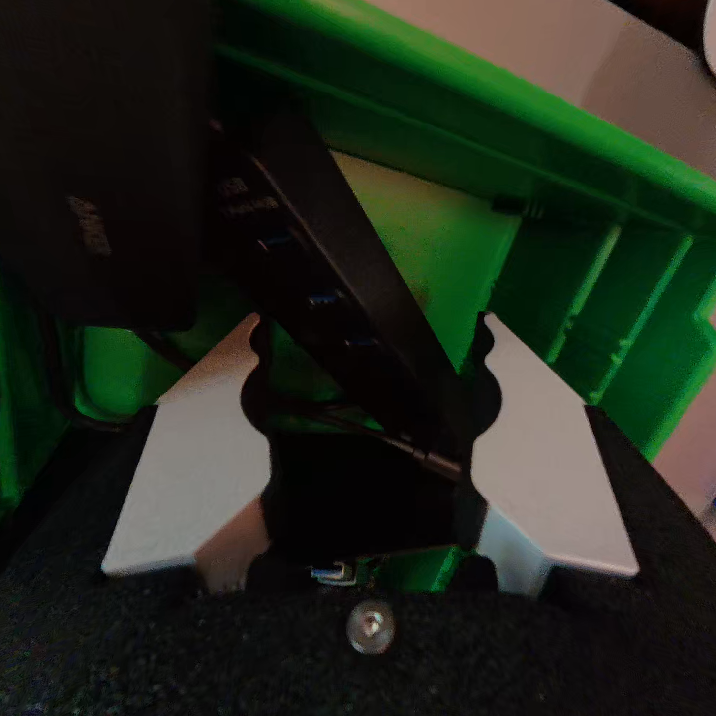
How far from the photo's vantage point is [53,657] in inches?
2.07

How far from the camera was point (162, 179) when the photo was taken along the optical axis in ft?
0.230

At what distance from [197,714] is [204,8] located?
80 millimetres

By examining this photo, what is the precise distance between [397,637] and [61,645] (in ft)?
0.143

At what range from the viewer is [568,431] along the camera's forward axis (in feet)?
0.271

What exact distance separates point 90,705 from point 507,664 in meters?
0.047

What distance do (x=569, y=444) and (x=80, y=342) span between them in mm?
176

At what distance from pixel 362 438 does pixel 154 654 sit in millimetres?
171

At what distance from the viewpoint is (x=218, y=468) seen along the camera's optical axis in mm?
77

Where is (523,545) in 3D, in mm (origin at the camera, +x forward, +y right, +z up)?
(63, 27, -30)

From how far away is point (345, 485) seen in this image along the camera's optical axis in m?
0.181

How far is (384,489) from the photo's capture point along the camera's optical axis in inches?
7.22

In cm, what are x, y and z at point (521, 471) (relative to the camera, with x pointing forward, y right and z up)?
(7.4, 3.1, -2.2)

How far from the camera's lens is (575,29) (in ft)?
0.522

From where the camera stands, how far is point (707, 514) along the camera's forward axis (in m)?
0.435

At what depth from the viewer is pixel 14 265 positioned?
93 millimetres

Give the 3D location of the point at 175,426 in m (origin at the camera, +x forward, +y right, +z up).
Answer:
(0.087, -0.039, -0.015)
